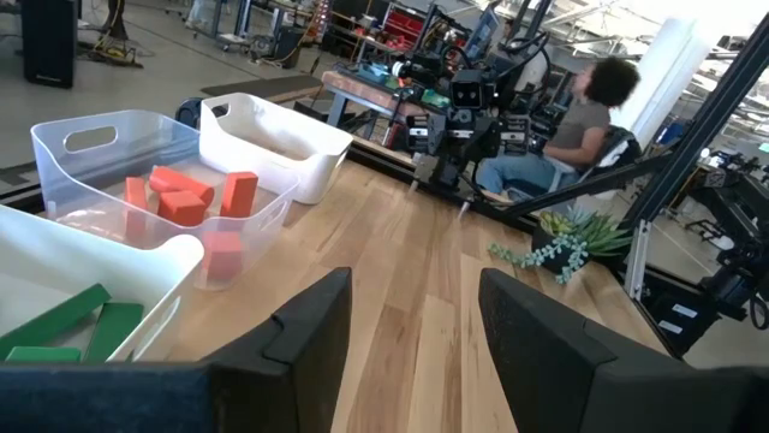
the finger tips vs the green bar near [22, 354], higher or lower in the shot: higher
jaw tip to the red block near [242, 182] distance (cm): 33.9
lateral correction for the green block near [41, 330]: left
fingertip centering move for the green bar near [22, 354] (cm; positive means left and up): (20.4, -8.2)
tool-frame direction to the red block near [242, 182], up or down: down
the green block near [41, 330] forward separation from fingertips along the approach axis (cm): 9.6
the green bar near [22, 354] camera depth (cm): 20.5
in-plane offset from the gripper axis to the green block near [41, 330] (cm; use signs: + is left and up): (21.7, -8.5)
